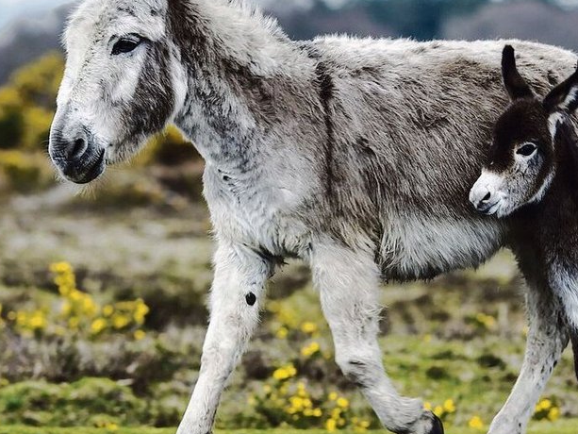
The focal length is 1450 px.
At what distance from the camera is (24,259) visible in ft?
67.9

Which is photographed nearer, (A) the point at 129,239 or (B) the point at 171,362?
(B) the point at 171,362

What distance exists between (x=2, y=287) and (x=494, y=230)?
1086 centimetres

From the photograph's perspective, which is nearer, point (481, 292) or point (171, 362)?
point (171, 362)

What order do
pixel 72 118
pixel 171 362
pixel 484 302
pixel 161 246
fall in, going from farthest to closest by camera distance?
1. pixel 161 246
2. pixel 484 302
3. pixel 171 362
4. pixel 72 118

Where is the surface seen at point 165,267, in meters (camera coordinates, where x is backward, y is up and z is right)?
(-20.15, -0.70, -1.71)

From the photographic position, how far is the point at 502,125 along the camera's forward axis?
8041mm

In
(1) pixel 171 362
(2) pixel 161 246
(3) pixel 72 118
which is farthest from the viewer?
(2) pixel 161 246

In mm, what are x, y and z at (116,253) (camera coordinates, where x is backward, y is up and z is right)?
(-21529, -537, -2557)

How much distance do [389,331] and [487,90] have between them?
772 centimetres

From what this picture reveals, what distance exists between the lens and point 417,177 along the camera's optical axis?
8329 mm

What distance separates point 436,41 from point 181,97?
1.93 m

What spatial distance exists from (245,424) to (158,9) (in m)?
4.55

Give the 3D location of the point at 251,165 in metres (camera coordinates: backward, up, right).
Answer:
(-8.07, 0.29, -0.21)

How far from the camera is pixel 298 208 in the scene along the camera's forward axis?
797 centimetres

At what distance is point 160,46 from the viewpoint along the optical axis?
7.98 meters

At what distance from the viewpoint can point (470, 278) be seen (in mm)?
19874

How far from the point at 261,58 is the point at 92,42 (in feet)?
3.38

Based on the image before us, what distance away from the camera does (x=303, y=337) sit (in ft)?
48.6

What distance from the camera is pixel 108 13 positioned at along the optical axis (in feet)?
25.7

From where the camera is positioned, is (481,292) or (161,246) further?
(161,246)

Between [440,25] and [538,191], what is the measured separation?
60.4 metres

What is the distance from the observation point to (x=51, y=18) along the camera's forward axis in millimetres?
74481
